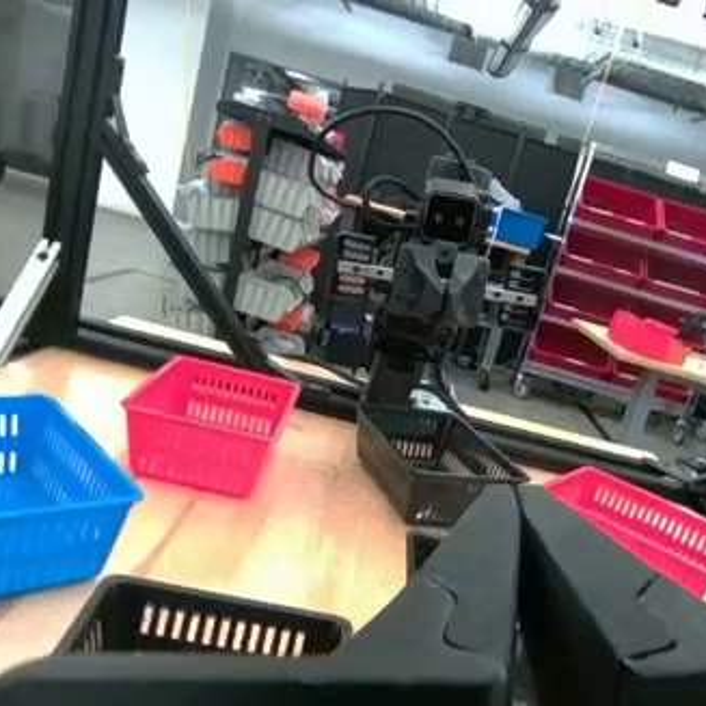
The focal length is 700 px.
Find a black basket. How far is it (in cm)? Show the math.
Pixel: (145, 616)
Opposite edges: (81, 615), (345, 620)
Apparent size = sqrt((345 - 81)^2 + (620 - 615)^2) = 264 px
Actual size ≈ 11.0 cm
Distance = focal length * actual size / apparent size = 700 * 11.0 / 264 = 29.2 cm
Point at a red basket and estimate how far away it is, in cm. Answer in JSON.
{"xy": [616, 504], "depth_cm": 62.2}
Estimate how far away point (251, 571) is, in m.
0.43
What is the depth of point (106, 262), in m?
4.36
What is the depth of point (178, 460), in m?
0.50
